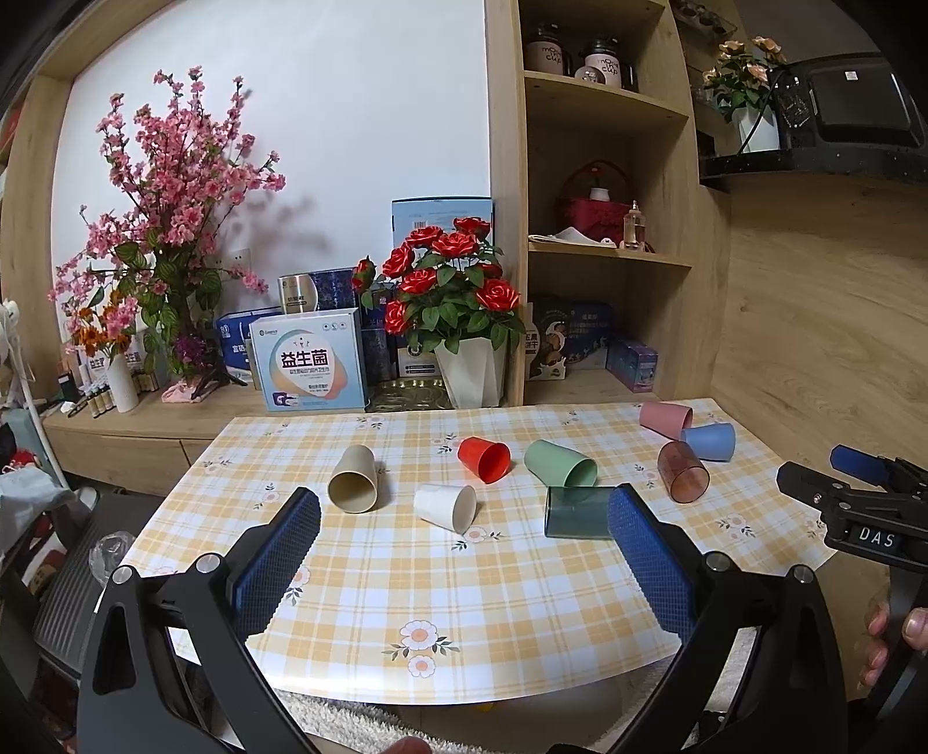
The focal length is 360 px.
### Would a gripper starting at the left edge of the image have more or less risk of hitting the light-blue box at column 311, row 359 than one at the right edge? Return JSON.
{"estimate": "more"}

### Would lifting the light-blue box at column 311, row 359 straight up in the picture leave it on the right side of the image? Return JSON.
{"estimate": "no"}

